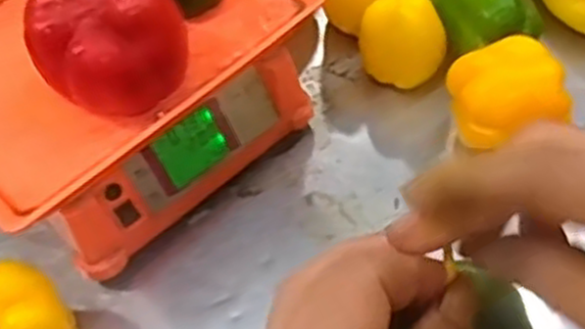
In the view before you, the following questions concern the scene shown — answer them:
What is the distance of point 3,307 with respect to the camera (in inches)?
21.79

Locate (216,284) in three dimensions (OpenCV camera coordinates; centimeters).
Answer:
(-6.0, 9.4, 62.9)

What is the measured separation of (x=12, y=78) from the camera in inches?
24.90

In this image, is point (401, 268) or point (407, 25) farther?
point (407, 25)

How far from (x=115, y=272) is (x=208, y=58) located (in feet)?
0.603

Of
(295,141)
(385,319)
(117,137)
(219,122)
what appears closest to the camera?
(385,319)

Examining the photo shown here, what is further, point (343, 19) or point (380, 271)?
point (343, 19)

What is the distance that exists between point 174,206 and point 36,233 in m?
0.135

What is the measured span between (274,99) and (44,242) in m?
0.230

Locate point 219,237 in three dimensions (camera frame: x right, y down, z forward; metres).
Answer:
(-0.059, 0.060, 0.652)

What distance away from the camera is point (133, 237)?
2.033 ft

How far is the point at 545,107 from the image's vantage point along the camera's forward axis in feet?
1.984

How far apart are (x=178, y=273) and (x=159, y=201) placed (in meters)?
0.063

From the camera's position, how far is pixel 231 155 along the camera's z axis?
0.653 meters

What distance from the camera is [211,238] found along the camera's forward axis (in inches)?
25.69

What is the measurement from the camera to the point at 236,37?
0.620 meters

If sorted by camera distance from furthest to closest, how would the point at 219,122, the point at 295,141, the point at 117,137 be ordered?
the point at 295,141, the point at 219,122, the point at 117,137

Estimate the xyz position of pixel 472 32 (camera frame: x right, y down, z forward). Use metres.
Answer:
(0.157, -0.115, 0.665)

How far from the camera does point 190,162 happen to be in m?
0.640

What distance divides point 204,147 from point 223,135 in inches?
0.73

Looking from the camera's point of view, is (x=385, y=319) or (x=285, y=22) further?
(x=285, y=22)

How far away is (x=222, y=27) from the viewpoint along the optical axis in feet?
2.059

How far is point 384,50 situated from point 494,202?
46.8 cm
